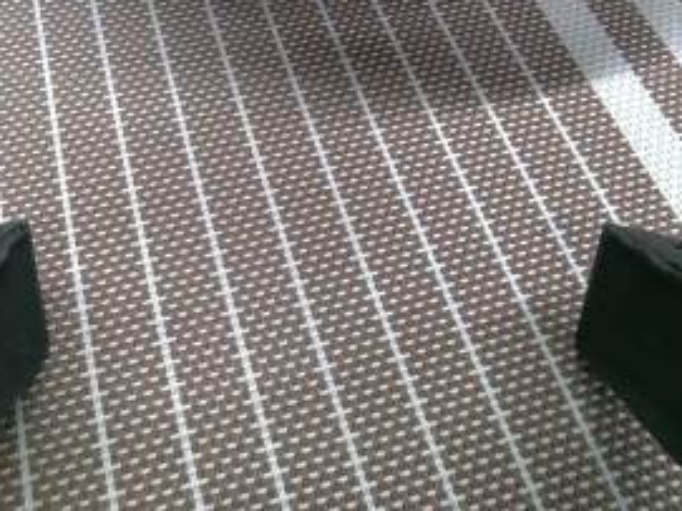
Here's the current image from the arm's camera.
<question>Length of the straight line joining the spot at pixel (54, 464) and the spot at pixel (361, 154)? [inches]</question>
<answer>3.0 in or so.</answer>
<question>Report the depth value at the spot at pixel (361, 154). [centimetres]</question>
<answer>It's about 11.0 cm away.</answer>
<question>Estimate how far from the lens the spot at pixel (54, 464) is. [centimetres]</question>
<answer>Its depth is about 8.1 cm.</answer>
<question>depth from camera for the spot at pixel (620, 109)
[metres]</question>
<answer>Maybe 0.122 m.</answer>
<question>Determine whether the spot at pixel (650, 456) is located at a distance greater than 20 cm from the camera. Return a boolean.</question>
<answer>false</answer>
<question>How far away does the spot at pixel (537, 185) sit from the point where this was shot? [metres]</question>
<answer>The depth is 0.112 m.</answer>
